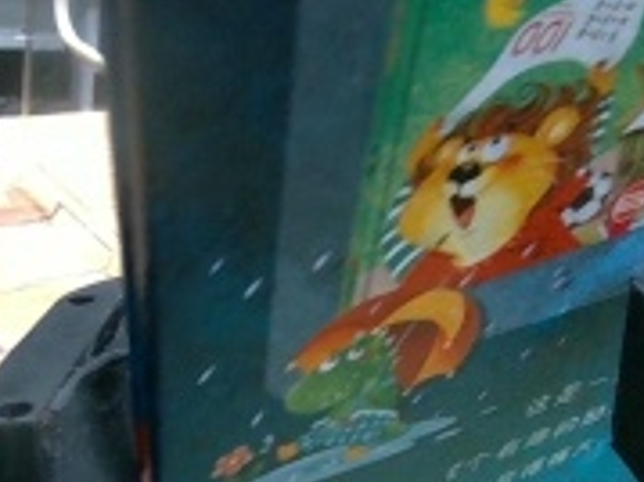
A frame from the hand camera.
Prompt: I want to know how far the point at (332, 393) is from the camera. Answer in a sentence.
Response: The point at (332, 393) is at a depth of 0.085 m.

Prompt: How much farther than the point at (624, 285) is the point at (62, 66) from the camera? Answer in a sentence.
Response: The distance from the camera to the point at (62, 66) minus the distance to the point at (624, 285) comes out to 0.273 m.

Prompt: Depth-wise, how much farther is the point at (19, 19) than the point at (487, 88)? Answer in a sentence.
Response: The extra depth of the point at (19, 19) over the point at (487, 88) is 0.302 m.

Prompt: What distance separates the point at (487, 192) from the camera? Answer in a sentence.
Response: The point at (487, 192) sits 0.080 m from the camera.

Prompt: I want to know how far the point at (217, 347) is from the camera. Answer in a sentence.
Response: From the viewpoint of this photo, the point at (217, 347) is 0.071 m away.

